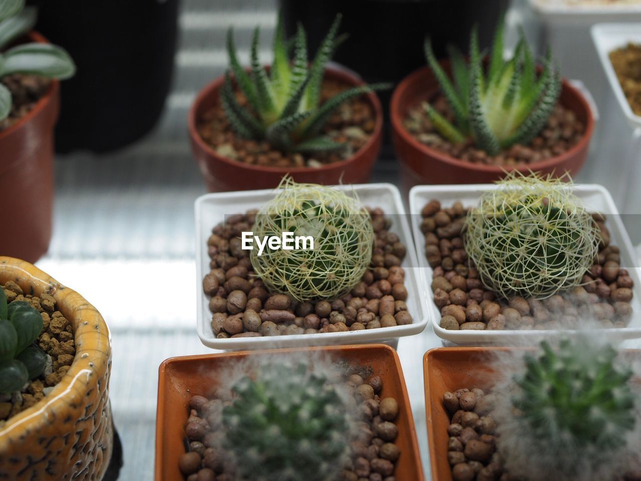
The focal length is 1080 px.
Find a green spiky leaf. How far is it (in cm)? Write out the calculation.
Pixel: (479, 115)
Edges: (472, 64), (489, 153)
Span in the image = sqrt((489 - 472)^2 + (153 - 64)^2) = 91 px
Physical span ≈ 3.6 cm
Distance from the camera = focal length * physical span / span in the image = 1080 * 3.6 / 91 = 42.7 cm
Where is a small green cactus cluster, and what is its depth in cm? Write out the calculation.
Pixel: (286, 93)
Edges: (224, 110), (386, 84)
Span in the image = sqrt((386 - 224)^2 + (110 - 84)^2) = 164 px
Physical span ≈ 6.7 cm
Distance from the camera = focal length * physical span / span in the image = 1080 * 6.7 / 164 = 44.1 cm
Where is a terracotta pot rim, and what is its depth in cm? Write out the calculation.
Pixel: (480, 167)
Edges: (389, 116), (586, 146)
Span in the image = sqrt((586 - 389)^2 + (146 - 116)^2) = 199 px
Physical span ≈ 8.1 cm
Distance from the camera = focal length * physical span / span in the image = 1080 * 8.1 / 199 = 44.0 cm
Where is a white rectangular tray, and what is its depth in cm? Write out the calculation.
Pixel: (256, 201)
Edges: (197, 260), (420, 277)
Span in the image = sqrt((420 - 197)^2 + (277 - 260)^2) = 224 px
Physical span ≈ 8.3 cm
Distance from the camera = focal length * physical span / span in the image = 1080 * 8.3 / 224 = 40.0 cm
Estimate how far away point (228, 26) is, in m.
0.546
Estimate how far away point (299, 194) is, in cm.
39.2
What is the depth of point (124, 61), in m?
0.476
